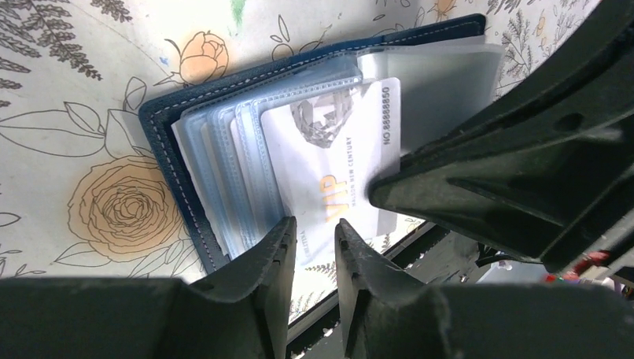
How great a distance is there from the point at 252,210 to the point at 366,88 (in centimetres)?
6.5

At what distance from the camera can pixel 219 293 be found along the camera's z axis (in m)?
0.070

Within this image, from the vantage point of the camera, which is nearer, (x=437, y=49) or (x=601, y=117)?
(x=601, y=117)

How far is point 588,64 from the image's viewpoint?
0.118 m

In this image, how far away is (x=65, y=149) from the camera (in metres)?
0.100

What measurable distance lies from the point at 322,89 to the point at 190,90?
0.046m

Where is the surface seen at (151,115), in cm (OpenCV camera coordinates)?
(-5.3, -2.1, 10.8)

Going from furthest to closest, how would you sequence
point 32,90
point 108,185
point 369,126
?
point 369,126, point 108,185, point 32,90

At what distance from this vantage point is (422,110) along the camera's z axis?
15.0 centimetres

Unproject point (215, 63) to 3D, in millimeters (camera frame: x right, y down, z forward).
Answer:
(-36, -41, 119)

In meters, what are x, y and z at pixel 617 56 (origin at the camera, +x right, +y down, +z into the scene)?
(0.103, -0.042, 0.115)

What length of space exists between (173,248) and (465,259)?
11.51 inches

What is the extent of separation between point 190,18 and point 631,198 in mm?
160

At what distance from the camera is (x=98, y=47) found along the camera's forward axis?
0.317 feet

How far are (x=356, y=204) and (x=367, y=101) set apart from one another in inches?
1.98

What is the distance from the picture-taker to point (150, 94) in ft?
0.359

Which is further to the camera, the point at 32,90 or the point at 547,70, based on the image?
the point at 547,70

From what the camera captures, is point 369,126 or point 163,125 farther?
point 369,126

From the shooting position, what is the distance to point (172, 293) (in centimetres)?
3.4

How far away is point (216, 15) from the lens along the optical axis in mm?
113

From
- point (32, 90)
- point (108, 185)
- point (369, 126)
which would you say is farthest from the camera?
point (369, 126)

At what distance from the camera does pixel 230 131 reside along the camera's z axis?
11.6 centimetres

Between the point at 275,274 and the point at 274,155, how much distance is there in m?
0.055
